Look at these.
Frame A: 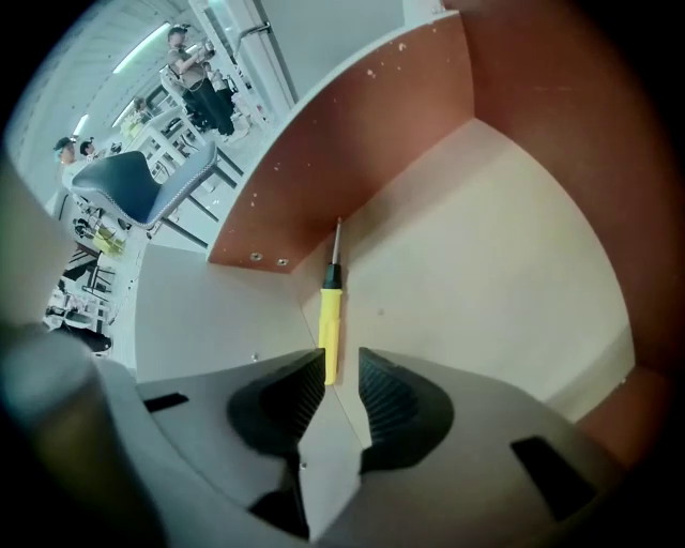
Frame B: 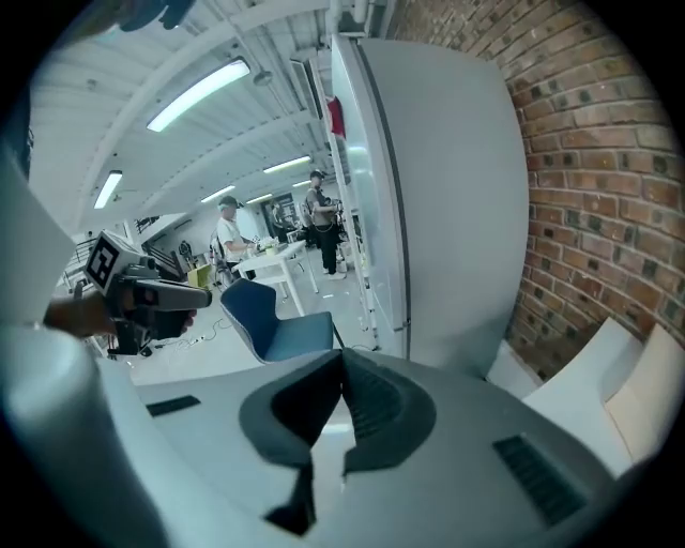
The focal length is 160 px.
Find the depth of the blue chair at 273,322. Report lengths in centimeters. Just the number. 99.5
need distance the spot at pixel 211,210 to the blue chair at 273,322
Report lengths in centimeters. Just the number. 450.9
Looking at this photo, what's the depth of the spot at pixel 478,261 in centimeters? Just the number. 39.3
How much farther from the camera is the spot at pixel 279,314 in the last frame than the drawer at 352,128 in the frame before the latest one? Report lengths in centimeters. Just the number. 195.4
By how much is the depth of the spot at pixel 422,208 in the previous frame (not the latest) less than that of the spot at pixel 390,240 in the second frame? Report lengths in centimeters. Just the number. 24.6
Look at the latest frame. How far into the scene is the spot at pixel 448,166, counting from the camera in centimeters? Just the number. 30.7
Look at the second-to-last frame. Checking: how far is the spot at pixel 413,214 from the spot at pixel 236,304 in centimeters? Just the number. 17.6
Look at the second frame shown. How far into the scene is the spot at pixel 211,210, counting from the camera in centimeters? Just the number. 358.3
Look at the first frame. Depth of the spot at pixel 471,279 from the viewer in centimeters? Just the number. 9.9
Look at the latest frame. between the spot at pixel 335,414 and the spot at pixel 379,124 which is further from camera spot at pixel 335,414
